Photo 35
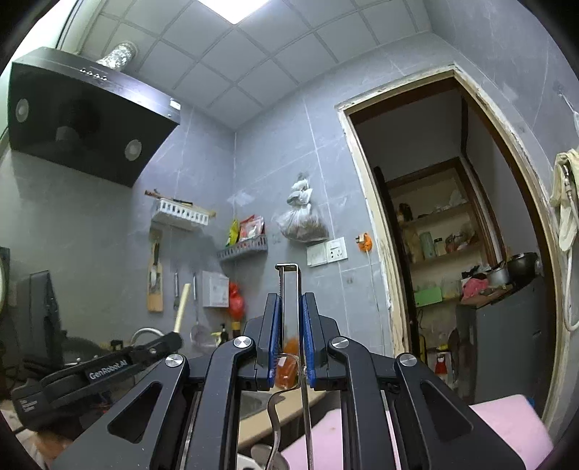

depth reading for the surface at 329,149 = 0.97m.
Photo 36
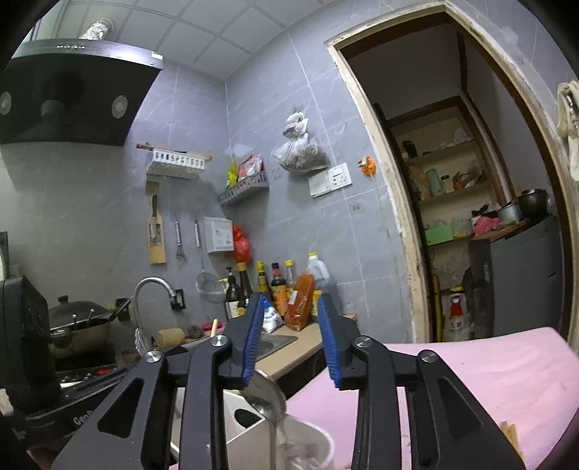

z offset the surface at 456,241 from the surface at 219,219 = 0.52m.
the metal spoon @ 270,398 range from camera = 0.11m.
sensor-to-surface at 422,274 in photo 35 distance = 1.74m.
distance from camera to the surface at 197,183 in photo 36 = 0.99m.
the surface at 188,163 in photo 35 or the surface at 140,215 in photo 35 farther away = The surface at 188,163 in photo 35.
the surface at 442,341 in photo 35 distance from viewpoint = 1.43m.
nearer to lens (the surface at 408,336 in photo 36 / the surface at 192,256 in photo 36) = The surface at 408,336 in photo 36.
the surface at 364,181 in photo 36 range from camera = 0.73m.
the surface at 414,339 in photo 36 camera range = 0.62m.
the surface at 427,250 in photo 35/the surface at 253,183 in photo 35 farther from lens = The surface at 427,250 in photo 35.
